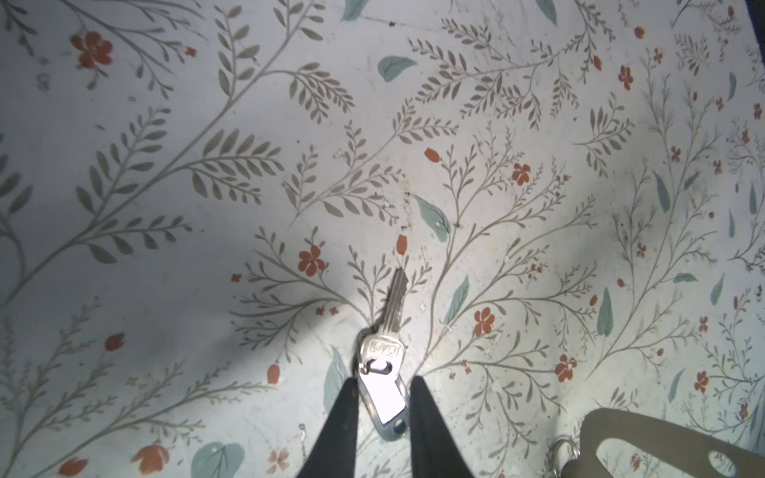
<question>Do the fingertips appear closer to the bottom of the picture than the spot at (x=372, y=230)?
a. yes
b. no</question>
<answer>a.</answer>
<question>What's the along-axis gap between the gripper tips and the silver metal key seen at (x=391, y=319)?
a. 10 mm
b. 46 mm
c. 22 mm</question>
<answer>b.</answer>
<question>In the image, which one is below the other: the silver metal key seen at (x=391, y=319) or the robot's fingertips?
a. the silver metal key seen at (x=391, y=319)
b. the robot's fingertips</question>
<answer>b.</answer>
